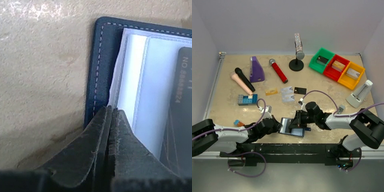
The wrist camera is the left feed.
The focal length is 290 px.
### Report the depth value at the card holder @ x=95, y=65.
14.6 cm

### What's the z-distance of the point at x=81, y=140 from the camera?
10.3 cm

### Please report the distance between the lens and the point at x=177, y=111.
15.2 cm

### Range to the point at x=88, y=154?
9.0 cm

